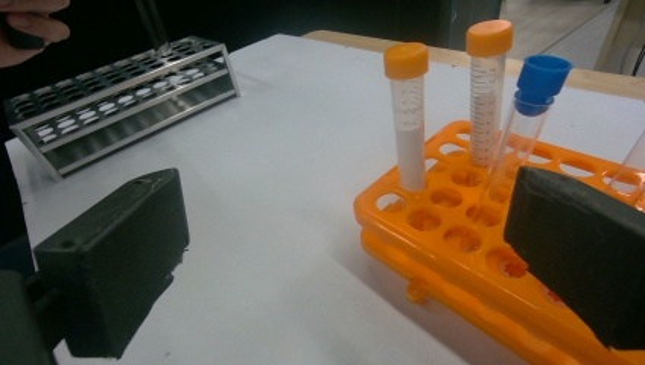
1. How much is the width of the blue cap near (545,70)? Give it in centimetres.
1.4cm
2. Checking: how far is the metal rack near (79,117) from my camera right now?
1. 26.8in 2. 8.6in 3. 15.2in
3.
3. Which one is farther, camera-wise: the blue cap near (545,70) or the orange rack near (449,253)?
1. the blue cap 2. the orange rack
2.
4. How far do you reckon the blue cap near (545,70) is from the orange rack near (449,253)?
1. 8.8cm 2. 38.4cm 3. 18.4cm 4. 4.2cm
1.
